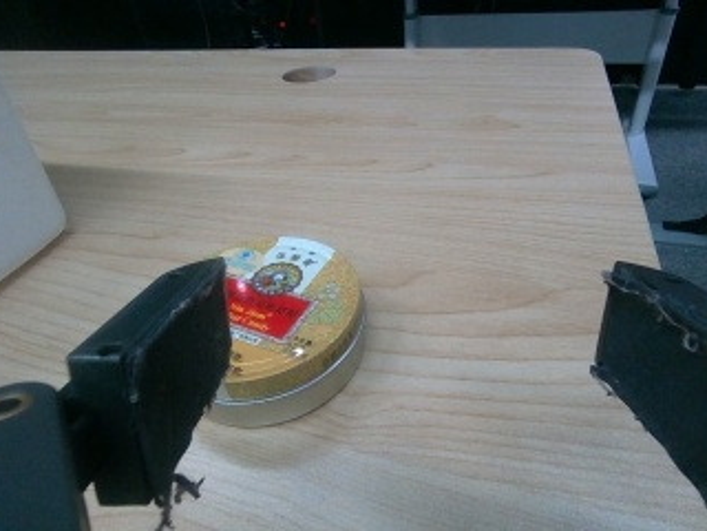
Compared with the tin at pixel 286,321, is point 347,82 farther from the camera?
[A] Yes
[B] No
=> A
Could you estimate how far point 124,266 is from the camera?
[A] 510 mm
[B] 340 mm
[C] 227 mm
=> C
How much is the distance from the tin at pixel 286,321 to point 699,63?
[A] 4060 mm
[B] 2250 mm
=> B
